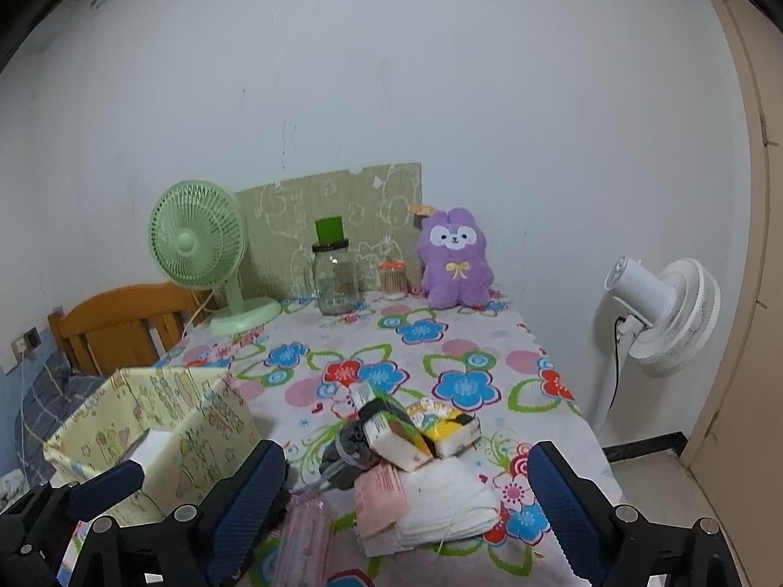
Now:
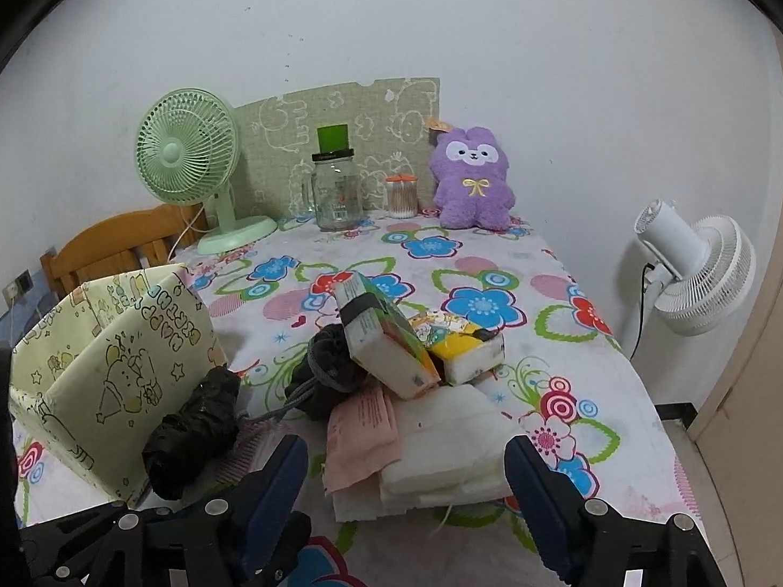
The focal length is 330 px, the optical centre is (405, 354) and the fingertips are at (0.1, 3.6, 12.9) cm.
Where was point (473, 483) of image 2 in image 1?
[457, 525]
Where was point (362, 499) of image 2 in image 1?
[384, 540]
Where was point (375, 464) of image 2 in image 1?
[391, 517]
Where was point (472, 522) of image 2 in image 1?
[459, 552]
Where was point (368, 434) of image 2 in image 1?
[384, 498]
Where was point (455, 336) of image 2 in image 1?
[442, 422]
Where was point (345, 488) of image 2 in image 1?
[372, 534]
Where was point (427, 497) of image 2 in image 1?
[428, 536]
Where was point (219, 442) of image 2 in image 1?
[273, 509]
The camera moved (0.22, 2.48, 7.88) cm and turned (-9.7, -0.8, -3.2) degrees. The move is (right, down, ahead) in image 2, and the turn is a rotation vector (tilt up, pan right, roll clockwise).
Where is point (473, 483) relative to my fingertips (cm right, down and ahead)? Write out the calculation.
Same point in image 1: (457, 525)
Lens distortion: large, but it has little effect on this depth
Corrected for the turn = (457, 525) rotated by (9.7, 0.8, 3.2) degrees = (450, 462)
Parallax in x = 450 - 473 = -23 px
Pixels from centre = 450 - 405 = 45 px
Depth = (focal length * move right - pixels from centre * move ahead) / parallax = (330 * 0.22 - 45 * 7.88) / (-23) = (72.6 - 354.6) / (-23) = -282 / (-23) = 12.3 cm
Right of the camera ~ 2.7 cm
Down from the camera ~ 5.1 cm
From the fingertips = (right, down, depth) - fingertips = (2.7, 5.1, 12.3) - (0.1, 3.6, 12.9) = (2.6, 1.5, -0.6) cm
Would closing now pinch that exact spot? maybe
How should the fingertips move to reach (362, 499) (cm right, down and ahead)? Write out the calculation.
Same point in image 1: (384, 540)
Lens distortion: too large to triangulate
Depth ~ 14.4 cm
Right of the camera ~ -2.0 cm
Down from the camera ~ 6.8 cm
From the fingertips = (right, down, depth) - fingertips = (-2.0, 6.8, 14.4) - (0.1, 3.6, 12.9) = (-2.1, 3.2, 1.5) cm
Would closing now pinch that exact spot? no
